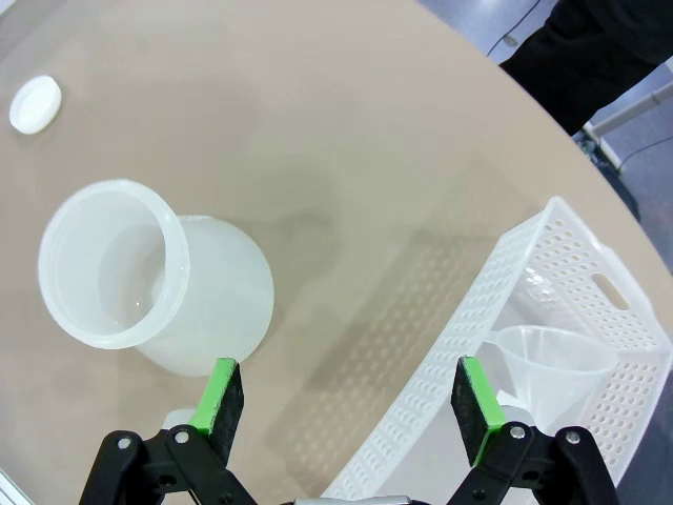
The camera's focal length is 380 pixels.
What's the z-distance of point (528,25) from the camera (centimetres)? 150.9 cm
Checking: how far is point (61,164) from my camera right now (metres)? 0.243 m
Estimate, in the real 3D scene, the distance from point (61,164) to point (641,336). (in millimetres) 519 mm
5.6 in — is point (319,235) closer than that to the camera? no
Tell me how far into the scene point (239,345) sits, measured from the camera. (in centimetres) 24.3 cm
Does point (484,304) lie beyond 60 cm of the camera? no
